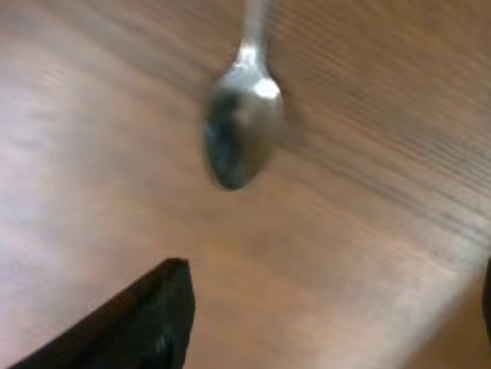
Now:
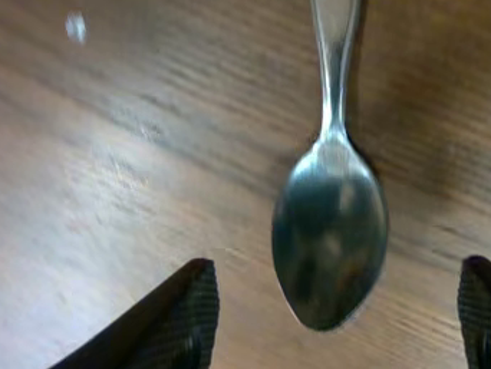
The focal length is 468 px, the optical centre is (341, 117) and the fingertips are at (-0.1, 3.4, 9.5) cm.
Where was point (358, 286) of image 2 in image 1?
[255, 164]
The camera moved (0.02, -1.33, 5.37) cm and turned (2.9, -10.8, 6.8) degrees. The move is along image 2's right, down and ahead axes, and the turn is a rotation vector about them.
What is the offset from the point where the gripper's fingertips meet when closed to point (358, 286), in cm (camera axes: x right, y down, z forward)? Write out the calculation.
In image 1: (255, 164)
Lens distortion: small
Corrected for the turn = (255, 164) rotated by (-2.9, 10.8, -6.8) degrees = (351, 192)
Parallax in y = 192 − 286 = -94 px
Pixels from centre = 192 − 117 = 75 px
Depth = (focal length × move down − pixels from centre × move ahead) ÷ parallax = (468 × (-1.33) − 75 × 5.37) ÷ (-94) = (-622.44 − 402.75) ÷ (-94) = -1025.19 ÷ (-94) = 10.9 cm
Right of the camera = (x − centre x) × depth ÷ focal length = (358 − 341) × 10.9 ÷ 468 = 0.4 cm
Down from the camera = (y − centre y) × depth ÷ focal length = (286 − 117) × 10.9 ÷ 468 = 3.9 cm
From the fingertips = (right, down, depth) − fingertips = (0.4, 3.9, 10.9) − (-0.1, 3.4, 9.5) = (0.5, 0.5, 1.4) cm
Between the fingers? maybe
